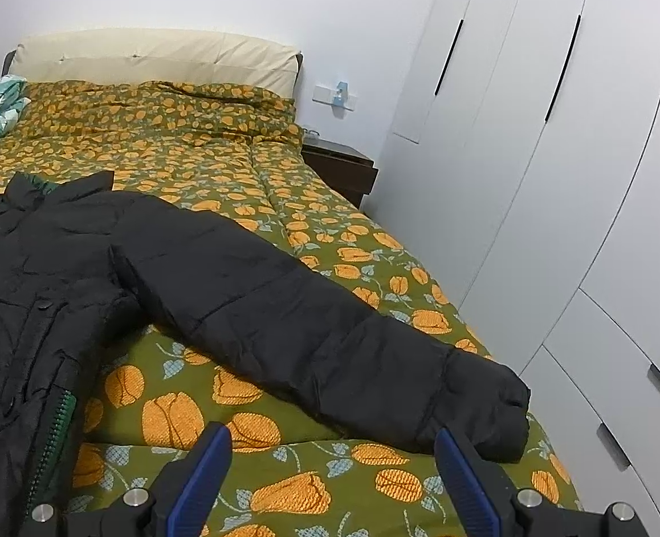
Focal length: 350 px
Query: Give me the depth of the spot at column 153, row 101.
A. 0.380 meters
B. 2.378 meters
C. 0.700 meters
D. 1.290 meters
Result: D. 1.290 meters
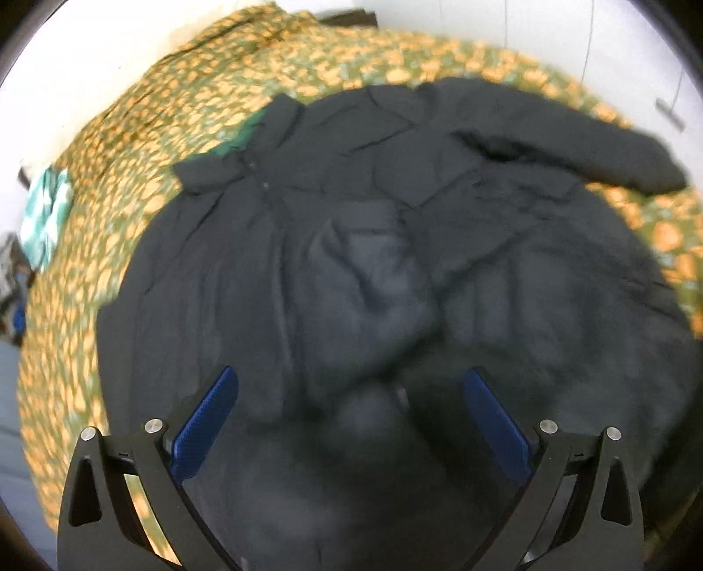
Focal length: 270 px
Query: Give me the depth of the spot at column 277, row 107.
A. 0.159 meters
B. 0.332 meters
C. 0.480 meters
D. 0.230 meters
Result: B. 0.332 meters
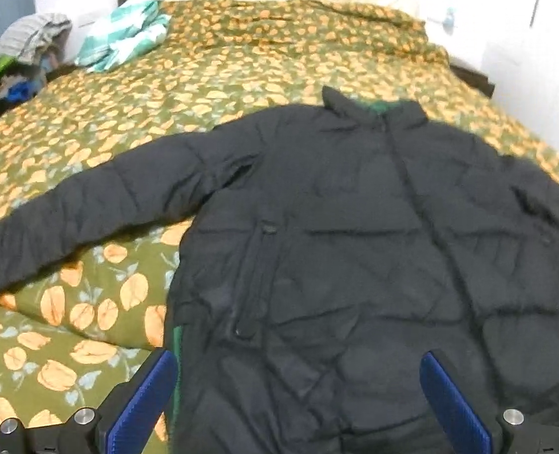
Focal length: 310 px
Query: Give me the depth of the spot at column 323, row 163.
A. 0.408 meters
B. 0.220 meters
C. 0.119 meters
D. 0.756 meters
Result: A. 0.408 meters
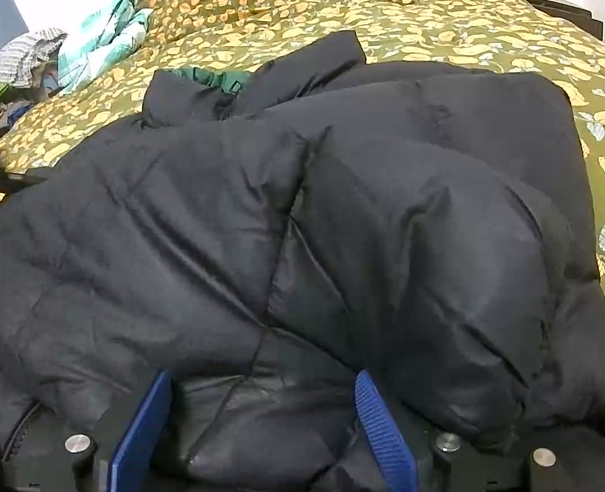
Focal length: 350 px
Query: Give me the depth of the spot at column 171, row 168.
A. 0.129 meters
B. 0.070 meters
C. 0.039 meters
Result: A. 0.129 meters
